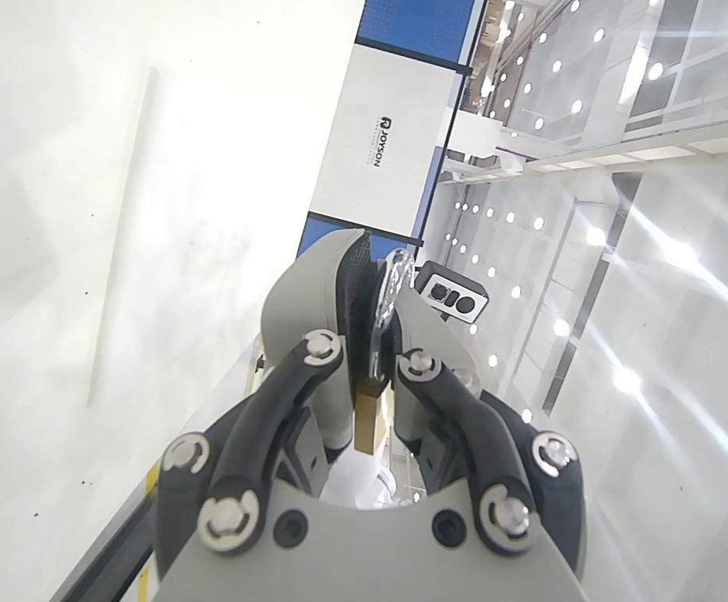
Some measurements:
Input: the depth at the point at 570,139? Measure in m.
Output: 7.99 meters.
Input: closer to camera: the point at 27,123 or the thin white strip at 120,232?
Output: The point at 27,123.
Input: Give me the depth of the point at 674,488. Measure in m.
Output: 5.43 meters.
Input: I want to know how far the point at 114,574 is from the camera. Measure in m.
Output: 1.75 meters.
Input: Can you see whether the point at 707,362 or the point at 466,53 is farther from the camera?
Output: The point at 707,362.
